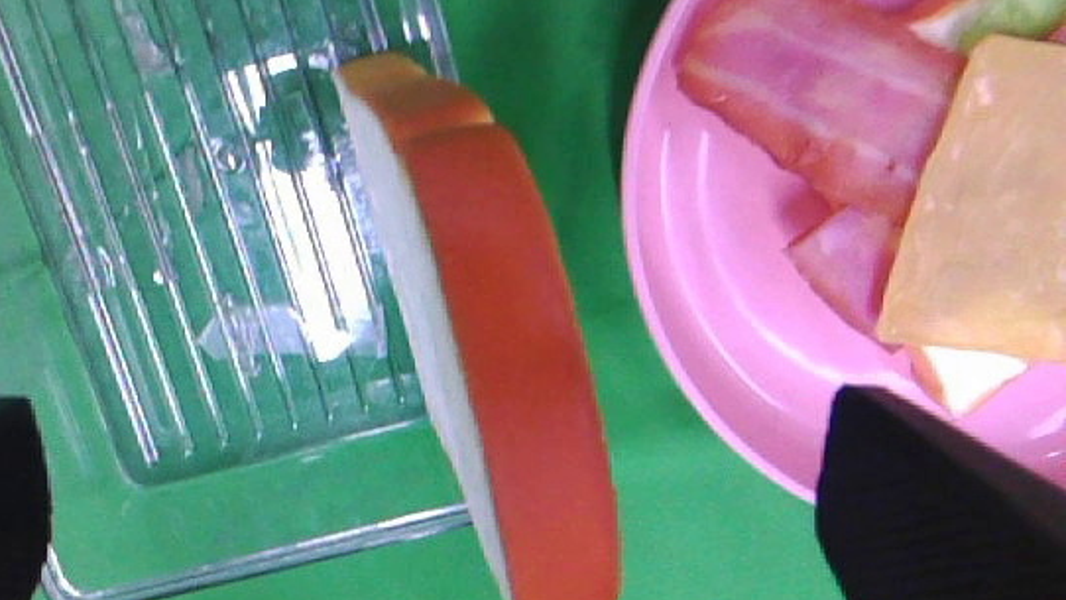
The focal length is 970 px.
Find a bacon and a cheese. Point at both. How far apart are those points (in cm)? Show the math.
Bacon: pixel (805, 69), depth ≈ 24.7 cm
Cheese: pixel (976, 282), depth ≈ 25.2 cm
Offset in the image plane ≈ 7.1 cm
Depth offset = 25.2 - 24.7 = 0.5 cm
Straight-line distance = √(offset in the image plane² + depth offset²) = √(7.1² + 0.5²) = 7.1 cm
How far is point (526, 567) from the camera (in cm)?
15.3
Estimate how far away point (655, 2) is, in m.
0.266
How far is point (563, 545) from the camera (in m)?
0.153
